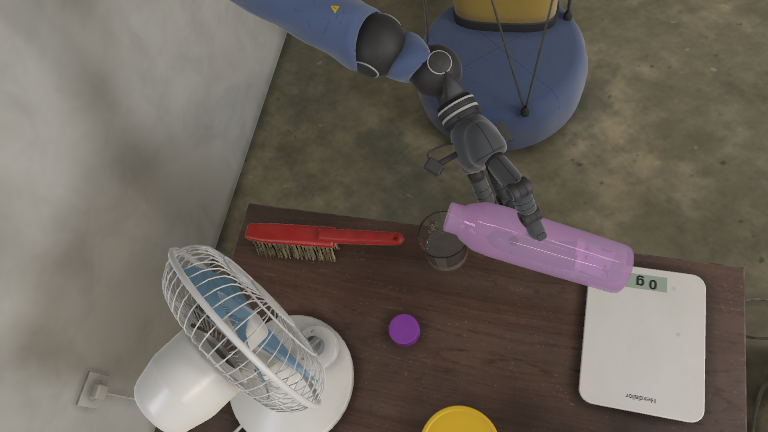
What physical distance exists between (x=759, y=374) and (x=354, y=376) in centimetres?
120.2

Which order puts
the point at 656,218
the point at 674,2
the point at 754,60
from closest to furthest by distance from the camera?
the point at 656,218 → the point at 754,60 → the point at 674,2

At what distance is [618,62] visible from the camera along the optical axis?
1996 mm

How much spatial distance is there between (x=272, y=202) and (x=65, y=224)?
766 millimetres

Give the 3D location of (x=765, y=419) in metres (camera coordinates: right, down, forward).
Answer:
(0.974, 0.519, 1.504)

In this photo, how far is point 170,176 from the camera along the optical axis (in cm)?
169.7

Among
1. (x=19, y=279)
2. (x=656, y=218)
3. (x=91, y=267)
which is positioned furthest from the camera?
(x=656, y=218)

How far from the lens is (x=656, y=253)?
1.720 meters

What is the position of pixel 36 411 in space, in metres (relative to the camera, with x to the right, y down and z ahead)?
(-0.780, 0.439, 1.323)

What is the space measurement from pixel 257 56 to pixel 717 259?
1.623m

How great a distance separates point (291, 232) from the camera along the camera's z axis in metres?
1.010

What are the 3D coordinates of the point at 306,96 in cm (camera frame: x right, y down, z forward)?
(-28.6, -44.1, 217.5)

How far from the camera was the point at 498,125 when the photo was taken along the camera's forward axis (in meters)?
0.850

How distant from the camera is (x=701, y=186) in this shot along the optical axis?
69.87 inches

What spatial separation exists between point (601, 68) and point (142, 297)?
1.626 metres

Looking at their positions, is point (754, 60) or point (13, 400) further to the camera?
point (754, 60)

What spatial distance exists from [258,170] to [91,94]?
76.4 centimetres

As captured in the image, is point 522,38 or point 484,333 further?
point 522,38

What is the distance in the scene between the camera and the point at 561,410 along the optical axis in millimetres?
879

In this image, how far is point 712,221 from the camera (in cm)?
172.7

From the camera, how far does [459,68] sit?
0.844 metres

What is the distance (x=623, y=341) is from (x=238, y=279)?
0.579 meters

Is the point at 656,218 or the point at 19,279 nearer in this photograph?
the point at 19,279
